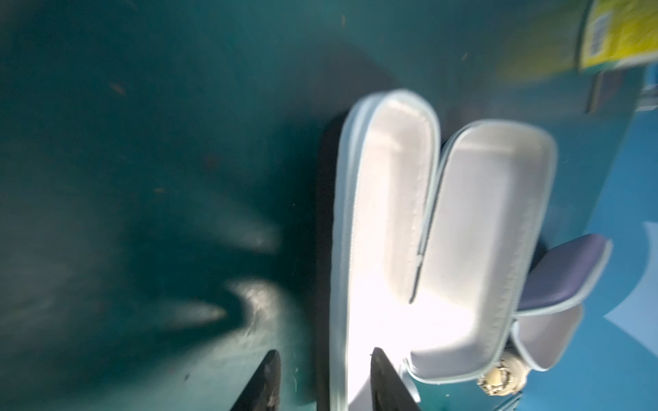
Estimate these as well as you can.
estimated 3D distance, the spot at (380,289) to the spot at (523,176): 122 mm
the spot at (523,176) distance from viewpoint: 154 mm
distance from camera to the spot at (145,66): 66 mm
relative depth the spot at (403,330) wrt the spot at (194,261): 66 mm
the spot at (491,103) camera range: 172 mm
straight-line distance the spot at (403,330) to the spot at (491,103): 168 mm
the spot at (380,289) depth: 132 mm
distance between the spot at (194,261) and the spot at (145,66): 60 mm
